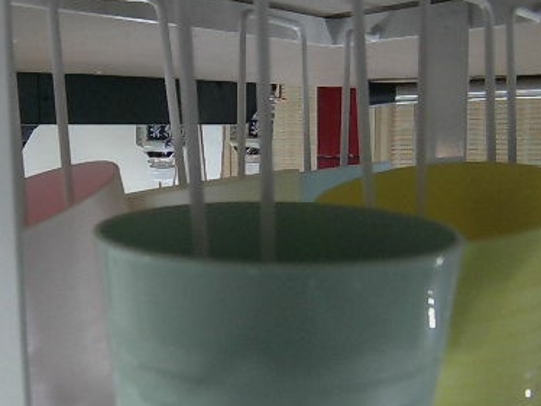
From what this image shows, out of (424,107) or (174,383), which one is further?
(424,107)

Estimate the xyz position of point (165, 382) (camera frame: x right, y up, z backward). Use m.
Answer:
(-0.019, -0.032, -0.119)

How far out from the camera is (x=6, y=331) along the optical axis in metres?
0.15

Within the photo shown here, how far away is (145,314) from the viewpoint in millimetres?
118

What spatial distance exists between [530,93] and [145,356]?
720 millimetres

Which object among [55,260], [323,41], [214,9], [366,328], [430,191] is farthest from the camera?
[323,41]

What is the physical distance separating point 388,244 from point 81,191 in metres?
0.10

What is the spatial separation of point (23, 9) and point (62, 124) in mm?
126

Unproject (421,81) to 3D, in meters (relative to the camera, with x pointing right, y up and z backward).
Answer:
(0.050, 0.041, -0.231)

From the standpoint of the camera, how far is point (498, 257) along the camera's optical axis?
6.57 inches

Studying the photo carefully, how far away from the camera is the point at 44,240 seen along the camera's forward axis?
0.585 feet

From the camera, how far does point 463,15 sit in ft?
1.01

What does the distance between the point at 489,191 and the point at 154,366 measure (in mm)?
139

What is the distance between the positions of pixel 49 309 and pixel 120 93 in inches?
19.54

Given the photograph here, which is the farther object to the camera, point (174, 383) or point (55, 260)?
point (55, 260)

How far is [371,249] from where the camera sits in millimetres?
168

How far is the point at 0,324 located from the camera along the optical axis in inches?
6.05

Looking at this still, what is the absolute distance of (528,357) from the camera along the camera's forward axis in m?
0.18

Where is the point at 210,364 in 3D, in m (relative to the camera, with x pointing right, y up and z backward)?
(-0.010, -0.027, -0.113)

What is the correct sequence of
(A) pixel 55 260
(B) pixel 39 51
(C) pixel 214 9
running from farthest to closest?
(B) pixel 39 51 > (C) pixel 214 9 > (A) pixel 55 260

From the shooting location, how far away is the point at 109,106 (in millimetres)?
645

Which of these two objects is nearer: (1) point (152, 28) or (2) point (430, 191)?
(2) point (430, 191)

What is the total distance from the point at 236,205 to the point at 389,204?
0.231ft
